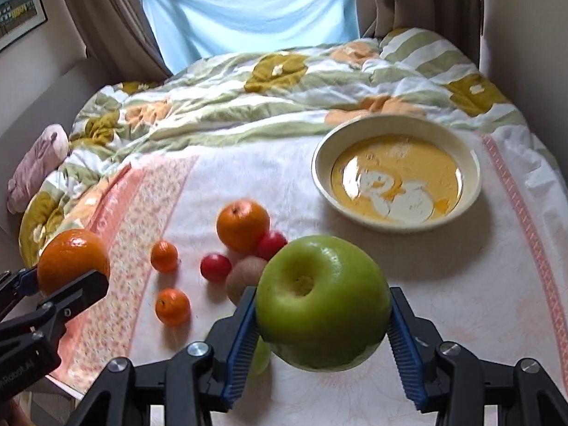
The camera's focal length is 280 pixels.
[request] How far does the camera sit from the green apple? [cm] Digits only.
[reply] 8.5
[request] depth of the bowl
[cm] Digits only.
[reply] 29.0
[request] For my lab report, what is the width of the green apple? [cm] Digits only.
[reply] 4.7
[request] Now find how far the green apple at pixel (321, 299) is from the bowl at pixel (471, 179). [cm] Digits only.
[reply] 27.7
